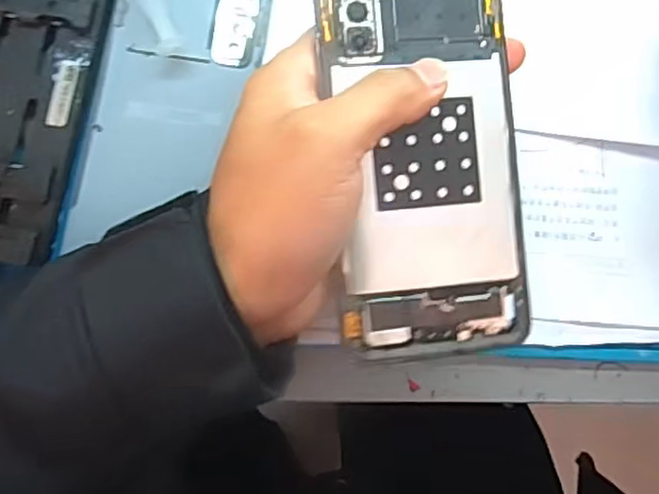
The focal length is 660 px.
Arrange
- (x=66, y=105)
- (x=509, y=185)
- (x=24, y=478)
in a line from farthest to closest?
(x=66, y=105)
(x=509, y=185)
(x=24, y=478)

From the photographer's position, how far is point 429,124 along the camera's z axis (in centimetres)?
24.1

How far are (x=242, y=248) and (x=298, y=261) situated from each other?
19 mm

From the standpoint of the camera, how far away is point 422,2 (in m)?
0.237

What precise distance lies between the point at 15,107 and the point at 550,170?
241 millimetres

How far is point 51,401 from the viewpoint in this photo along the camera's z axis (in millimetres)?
221

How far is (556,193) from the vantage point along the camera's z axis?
0.300 metres

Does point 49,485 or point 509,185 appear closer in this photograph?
point 49,485

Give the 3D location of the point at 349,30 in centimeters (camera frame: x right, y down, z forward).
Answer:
(0.7, -8.1, 23.3)

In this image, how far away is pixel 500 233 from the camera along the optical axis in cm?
25.0

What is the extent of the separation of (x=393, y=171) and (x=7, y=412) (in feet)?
0.495

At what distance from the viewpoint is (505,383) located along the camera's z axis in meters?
0.303

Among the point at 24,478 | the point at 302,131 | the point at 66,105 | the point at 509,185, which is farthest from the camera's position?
the point at 66,105

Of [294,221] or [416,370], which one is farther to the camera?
[416,370]

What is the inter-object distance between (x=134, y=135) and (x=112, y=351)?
116 mm

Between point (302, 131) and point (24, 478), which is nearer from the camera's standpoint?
point (302, 131)

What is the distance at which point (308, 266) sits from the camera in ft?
0.708

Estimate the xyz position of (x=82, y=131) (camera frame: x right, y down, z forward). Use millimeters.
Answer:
(-113, -54, 293)

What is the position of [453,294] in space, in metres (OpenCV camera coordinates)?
(0.046, 0.016, 0.250)

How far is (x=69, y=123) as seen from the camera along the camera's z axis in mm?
285

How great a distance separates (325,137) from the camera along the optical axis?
0.664 feet

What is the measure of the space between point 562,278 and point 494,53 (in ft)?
0.364

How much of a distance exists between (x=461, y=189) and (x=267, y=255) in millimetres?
81
